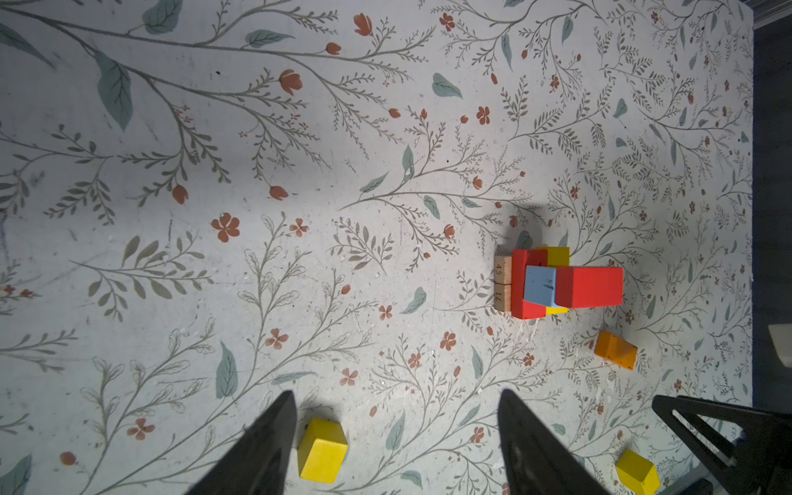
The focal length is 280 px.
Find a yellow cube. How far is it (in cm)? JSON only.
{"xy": [323, 447], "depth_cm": 18.8}
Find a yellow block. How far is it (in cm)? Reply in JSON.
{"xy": [557, 253], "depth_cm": 26.7}
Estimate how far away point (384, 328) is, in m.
0.23
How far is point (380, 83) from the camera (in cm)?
22.5
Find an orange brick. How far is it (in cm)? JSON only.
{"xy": [614, 349], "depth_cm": 33.0}
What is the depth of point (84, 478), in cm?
16.0
